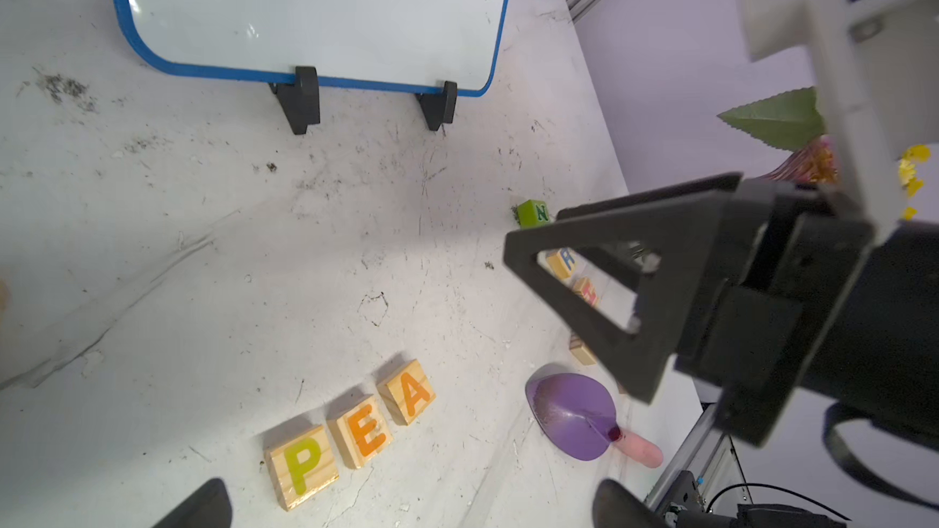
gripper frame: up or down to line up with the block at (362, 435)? down
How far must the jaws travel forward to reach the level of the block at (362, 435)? approx. 9.2cm
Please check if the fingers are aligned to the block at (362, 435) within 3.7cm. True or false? false
